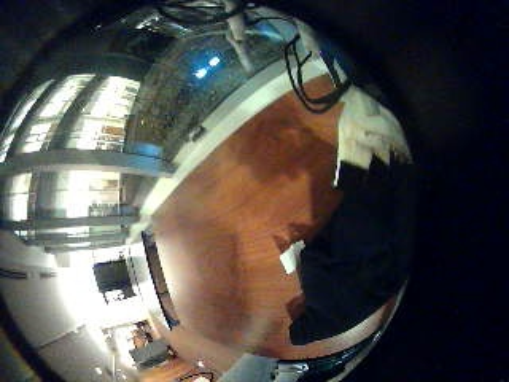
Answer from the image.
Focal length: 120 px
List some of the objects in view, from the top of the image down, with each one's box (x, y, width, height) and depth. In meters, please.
- white paper piece: [280, 240, 25, 34]; 0.155 m
- black monitor: [94, 259, 38, 34]; 3.208 m

